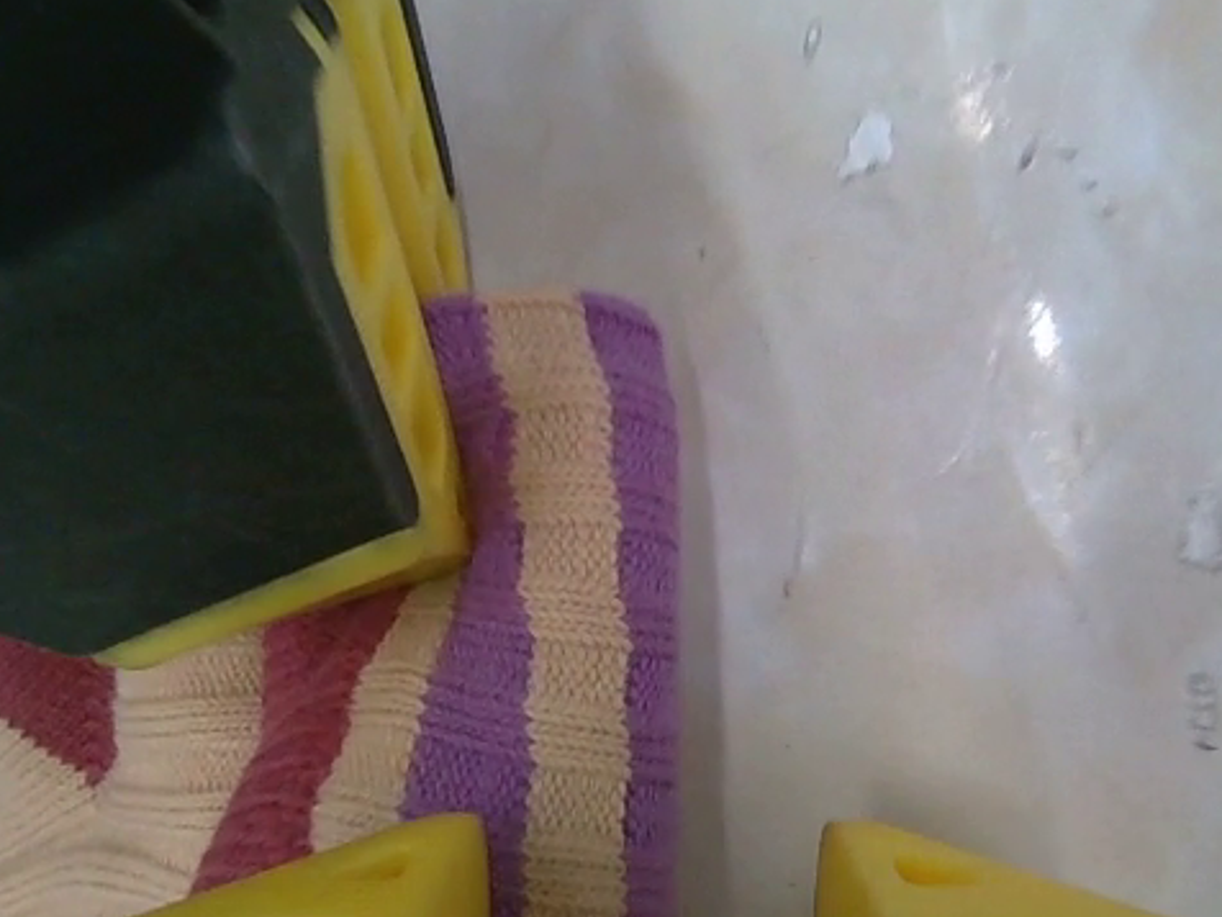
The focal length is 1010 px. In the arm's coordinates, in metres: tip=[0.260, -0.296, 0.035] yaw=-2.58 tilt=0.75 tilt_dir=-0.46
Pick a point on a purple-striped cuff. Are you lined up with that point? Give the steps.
Purple-striped cuff: pixel (535, 648)
Going straight down, the gripper lands at: (681, 860)
Gap right in the picture ≈ -0.013 m
Gap up in the picture ≈ 0.020 m
Picture right, in the arm's axes = (cos(yaw), sin(yaw)) = (cos(-2.58), sin(-2.58)) = (-0.846, -0.533)
Picture up, in the arm's axes = (-sin(yaw), cos(yaw)) = (0.533, -0.846)
Move = gap right × picture right + gap up × picture up = -0.013 × (-0.846, -0.533) + 0.020 × (0.533, -0.846) = (0.022, -0.010) m
Target = tip + move = (0.260, -0.296) + (0.022, -0.010) = (0.282, -0.306) m
Distance to move = √(0.022² + (-0.010)²) = 0.024 m
Lined up (within 0.02 m)? 0.024 ≥ 0.02, so no
